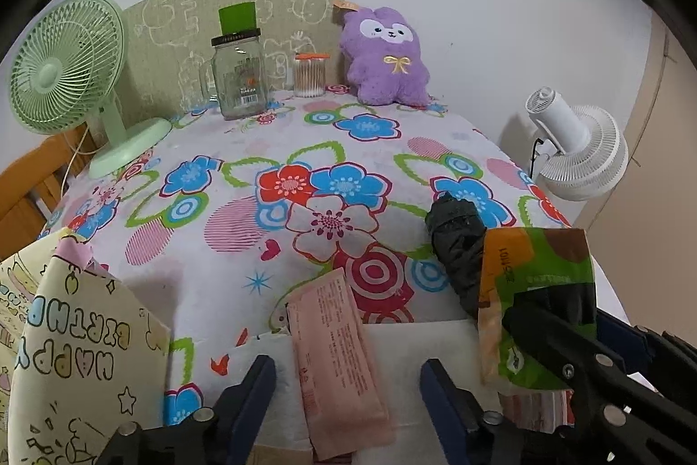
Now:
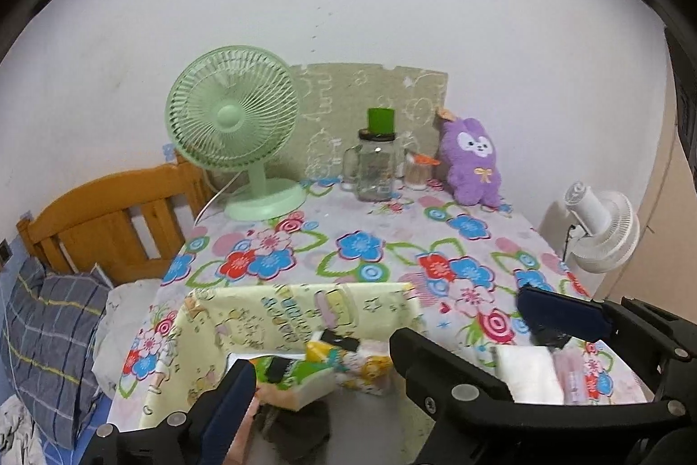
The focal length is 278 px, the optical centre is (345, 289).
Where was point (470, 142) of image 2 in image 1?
[377, 28]
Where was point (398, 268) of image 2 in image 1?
[223, 195]
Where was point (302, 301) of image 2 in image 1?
[8, 285]
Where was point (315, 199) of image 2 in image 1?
[177, 131]
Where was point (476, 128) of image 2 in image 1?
[390, 16]
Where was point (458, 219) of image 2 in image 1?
[354, 120]
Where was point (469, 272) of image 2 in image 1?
[341, 185]
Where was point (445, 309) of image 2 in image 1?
[271, 252]
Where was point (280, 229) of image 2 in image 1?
[123, 177]
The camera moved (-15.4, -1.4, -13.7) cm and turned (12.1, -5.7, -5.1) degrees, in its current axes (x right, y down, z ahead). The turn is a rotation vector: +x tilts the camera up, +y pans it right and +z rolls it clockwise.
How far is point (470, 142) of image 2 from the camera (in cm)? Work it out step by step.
Same point in image 1: (377, 28)
Lens distortion: too large to triangulate
Depth by eye: about 49.4 cm
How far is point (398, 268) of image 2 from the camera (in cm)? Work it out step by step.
Same point in image 1: (223, 195)
Lens distortion: too large to triangulate
Depth by eye: about 38.1 cm
